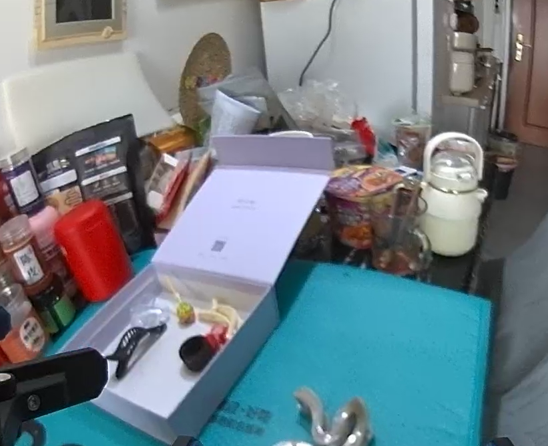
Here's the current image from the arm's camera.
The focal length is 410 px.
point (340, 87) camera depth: 90.3 cm
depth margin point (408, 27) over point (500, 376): 34.5 cm
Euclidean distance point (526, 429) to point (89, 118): 94.1 cm
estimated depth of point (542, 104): 316.9 cm
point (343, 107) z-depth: 91.2 cm
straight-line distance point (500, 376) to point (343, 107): 66.3 cm
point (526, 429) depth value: 39.0 cm
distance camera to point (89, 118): 79.6 cm
